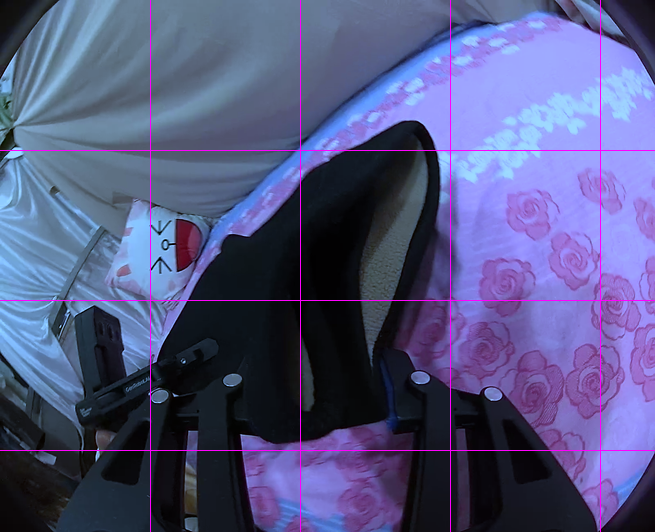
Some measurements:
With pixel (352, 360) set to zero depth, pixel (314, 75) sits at 10.1 inches.
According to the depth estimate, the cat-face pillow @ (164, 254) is 28.7 inches from the camera.
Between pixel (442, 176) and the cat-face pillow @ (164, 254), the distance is 33.1 inches.
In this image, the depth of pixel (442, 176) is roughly 7.1 inches.
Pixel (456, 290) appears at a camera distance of 5.1 inches.
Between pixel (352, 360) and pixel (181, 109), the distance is 21.7 inches.
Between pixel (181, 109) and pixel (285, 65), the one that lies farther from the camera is pixel (181, 109).
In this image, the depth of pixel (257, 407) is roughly 2.7 inches.
